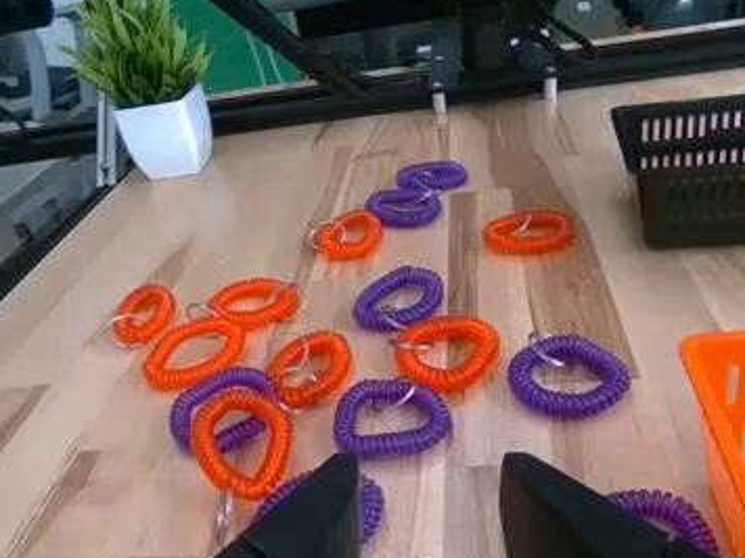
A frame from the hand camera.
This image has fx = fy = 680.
(1) To slide the purple spring keychain @ 557,350 toward the small purple keychain @ 375,510, which way should I push it, right or left, from the camera's view?
Solution: left
(2) Would a gripper moving from the orange keychain @ 440,329 to the purple spring keychain @ 557,350 need to go rightward in the frame?
Solution: yes
